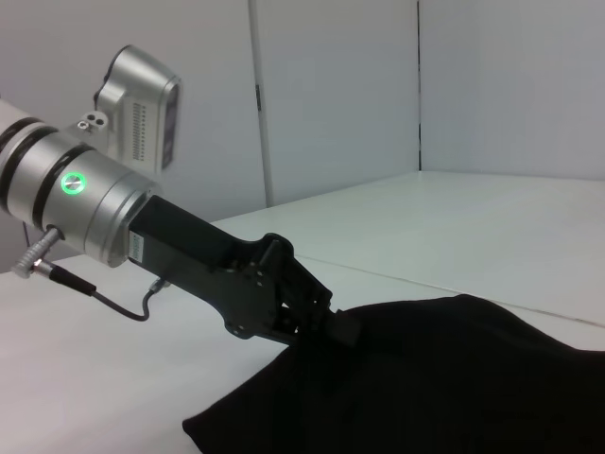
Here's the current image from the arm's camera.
Q1. From where this photo was taken, how far away is pixel (567, 102)? Tell me briefly.
A1. About 98.6cm.

Q2. Judge whether the pale wall near (331, 85) lies more than 160cm away from the camera. Answer yes or no.
A2. no

Q3. From this vantage point, how far off is pixel (66, 355)? Tell me briefly.
A3. Roughly 47.0cm from the viewpoint.

Q4. Pixel (586, 194) vs pixel (204, 439): how much deeper into the scene is the first? Tell me briefly.
A4. by 57.6cm

